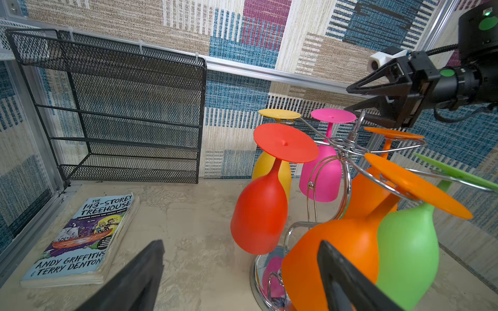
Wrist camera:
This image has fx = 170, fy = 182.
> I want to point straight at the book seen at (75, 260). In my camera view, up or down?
down
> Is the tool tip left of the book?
no
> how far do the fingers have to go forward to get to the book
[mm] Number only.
140
